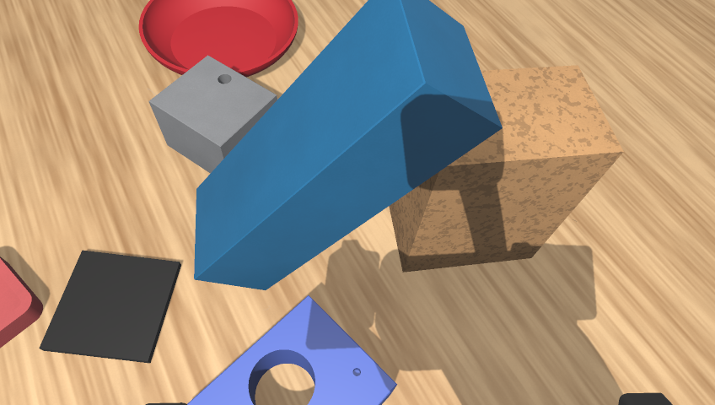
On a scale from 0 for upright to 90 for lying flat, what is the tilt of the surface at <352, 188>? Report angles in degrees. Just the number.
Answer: 0
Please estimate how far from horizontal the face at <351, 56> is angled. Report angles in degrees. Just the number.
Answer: 53
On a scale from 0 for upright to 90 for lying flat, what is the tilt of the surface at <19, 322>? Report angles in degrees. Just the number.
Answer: 1
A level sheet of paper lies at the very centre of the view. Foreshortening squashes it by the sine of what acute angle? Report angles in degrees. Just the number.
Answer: 58
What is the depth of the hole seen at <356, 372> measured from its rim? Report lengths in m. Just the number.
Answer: 0.004
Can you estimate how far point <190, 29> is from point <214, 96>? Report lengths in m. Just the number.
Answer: 0.131
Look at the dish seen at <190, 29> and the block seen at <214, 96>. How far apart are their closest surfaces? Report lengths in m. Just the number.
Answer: 0.005
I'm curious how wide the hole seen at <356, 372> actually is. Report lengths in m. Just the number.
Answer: 0.004
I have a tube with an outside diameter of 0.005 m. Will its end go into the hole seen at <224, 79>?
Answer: Yes
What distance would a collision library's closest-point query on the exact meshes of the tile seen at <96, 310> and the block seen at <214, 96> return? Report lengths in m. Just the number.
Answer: 0.063
